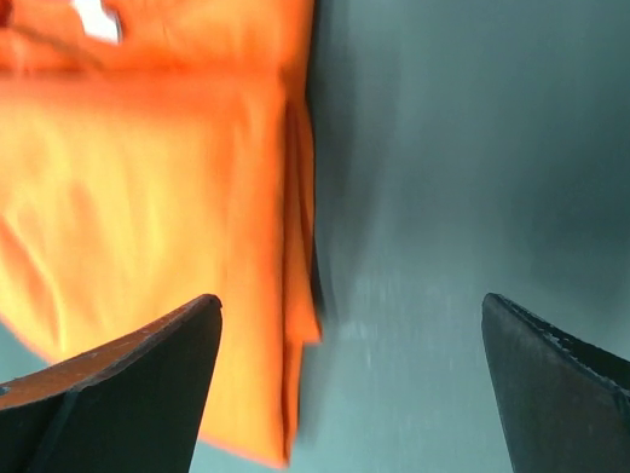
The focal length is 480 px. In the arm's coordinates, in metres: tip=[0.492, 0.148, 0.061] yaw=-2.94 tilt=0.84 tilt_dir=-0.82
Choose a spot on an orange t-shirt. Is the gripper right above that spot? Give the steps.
Orange t-shirt: at (146, 160)
Where the gripper would land: (402, 276)
Gap right in the image ≈ -0.083 m
Gap up in the image ≈ 0.043 m
Image right, in the arm's axes = (cos(yaw), sin(yaw)) = (cos(-2.94), sin(-2.94)) = (-0.980, -0.200)
Image up, in the arm's axes = (-sin(yaw), cos(yaw)) = (0.200, -0.980)
Move = gap right × image right + gap up × image up = -0.083 × (-0.980, -0.200) + 0.043 × (0.200, -0.980) = (0.090, -0.026) m
New position = tip + move = (0.492, 0.148) + (0.090, -0.026) = (0.582, 0.122) m
Length of the move = √(0.090² + (-0.026)²) = 0.094 m
Lined up (within 0.02 m)? 0.094 ≥ 0.02, so no
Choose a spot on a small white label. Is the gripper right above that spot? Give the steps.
Small white label: at (100, 23)
Where the gripper would land: (402, 276)
Gap right in the image ≈ -0.147 m
Gap up in the image ≈ 0.104 m
Image right, in the arm's axes = (cos(yaw), sin(yaw)) = (cos(-2.94), sin(-2.94)) = (-0.980, -0.200)
Image up, in the arm's axes = (-sin(yaw), cos(yaw)) = (0.200, -0.980)
Move = gap right × image right + gap up × image up = -0.147 × (-0.980, -0.200) + 0.104 × (0.200, -0.980) = (0.165, -0.073) m
New position = tip + move = (0.492, 0.148) + (0.165, -0.073) = (0.657, 0.075) m
Length of the move = √(0.165² + (-0.073)²) = 0.180 m
Lined up (within 0.02 m)? 0.180 ≥ 0.02, so no
